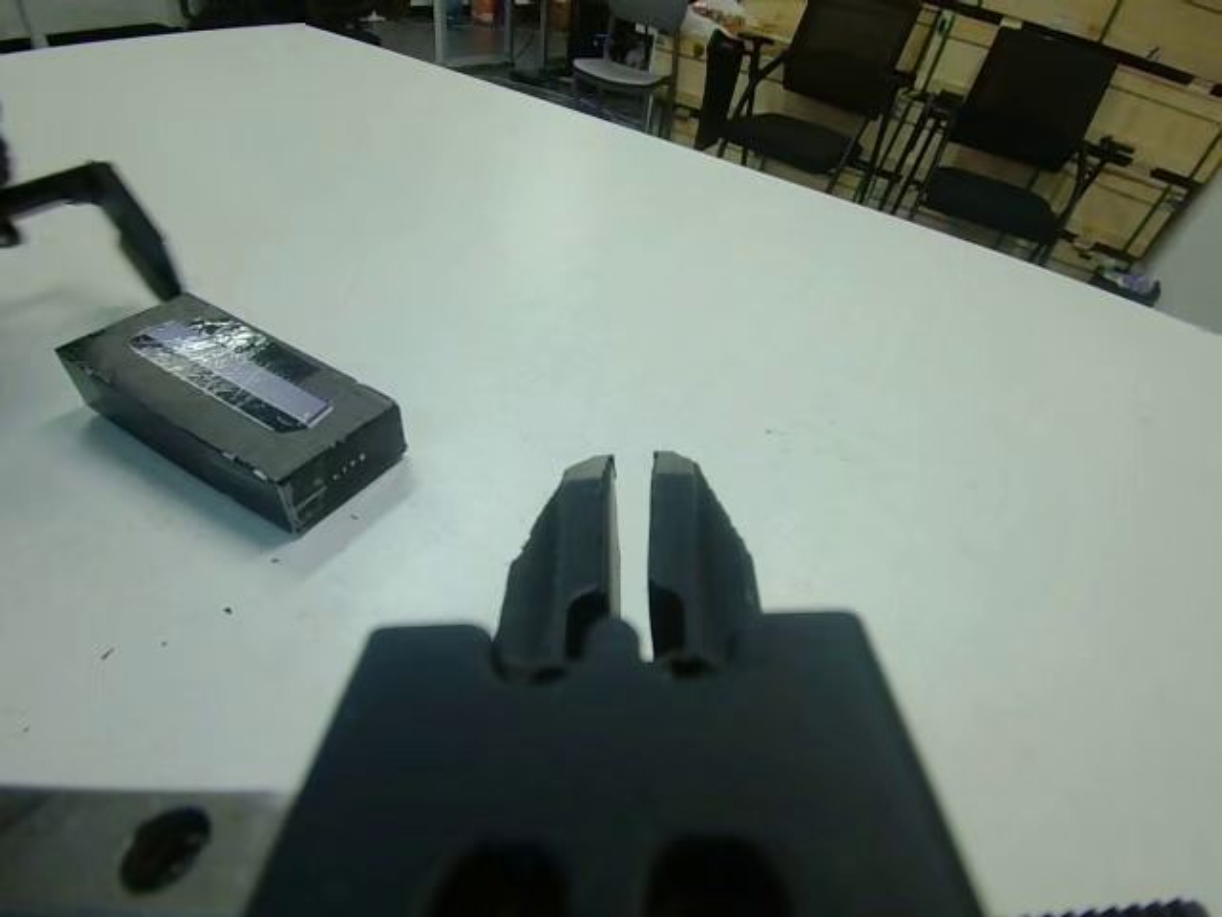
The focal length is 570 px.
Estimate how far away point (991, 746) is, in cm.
18.4
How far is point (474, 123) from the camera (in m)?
0.548
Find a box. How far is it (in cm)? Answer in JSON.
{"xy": [281, 430], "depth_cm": 19.5}
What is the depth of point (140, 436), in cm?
20.8
